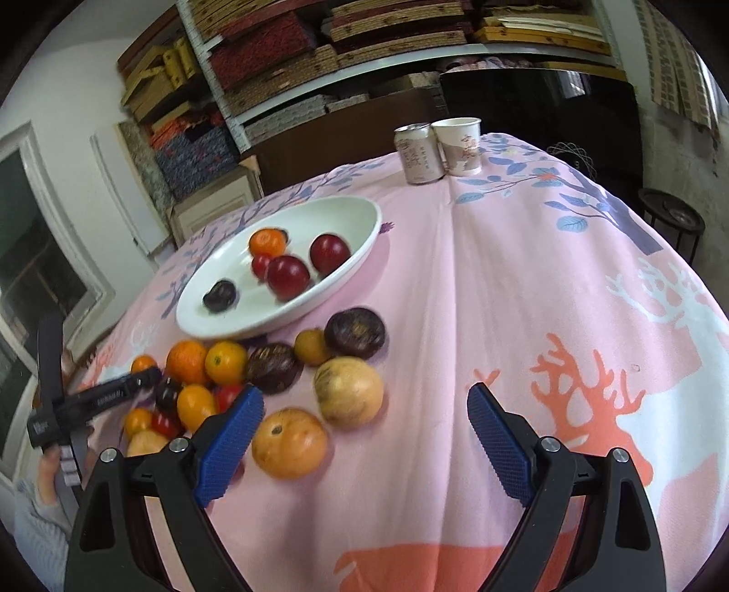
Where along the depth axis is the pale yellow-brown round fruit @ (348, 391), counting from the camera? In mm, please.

134 mm

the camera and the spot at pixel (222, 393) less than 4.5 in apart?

no

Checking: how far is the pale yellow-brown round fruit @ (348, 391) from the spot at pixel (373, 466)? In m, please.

0.043 m

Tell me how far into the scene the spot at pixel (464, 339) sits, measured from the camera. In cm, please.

16.7 cm

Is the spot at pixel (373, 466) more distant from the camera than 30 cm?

no

